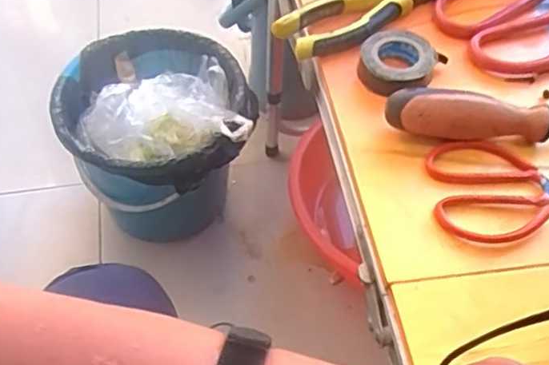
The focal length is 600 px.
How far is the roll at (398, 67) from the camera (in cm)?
45.3
